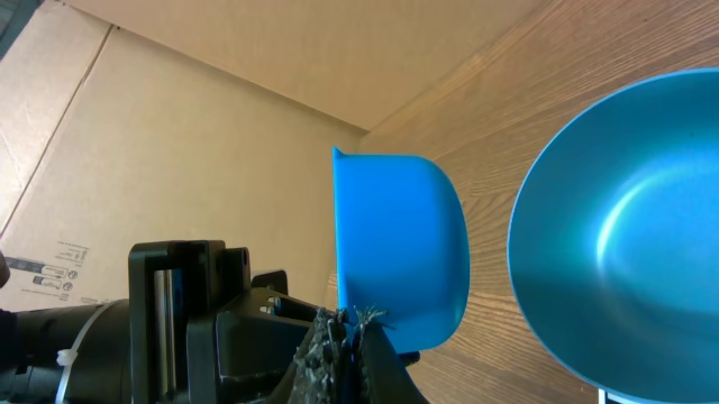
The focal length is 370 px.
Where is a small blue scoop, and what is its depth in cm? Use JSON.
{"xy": [402, 247], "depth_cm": 12.5}
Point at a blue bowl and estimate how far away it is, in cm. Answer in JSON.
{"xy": [612, 245], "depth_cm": 25.6}
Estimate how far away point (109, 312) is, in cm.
13.5
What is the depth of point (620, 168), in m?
0.251
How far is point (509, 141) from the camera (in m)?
0.449
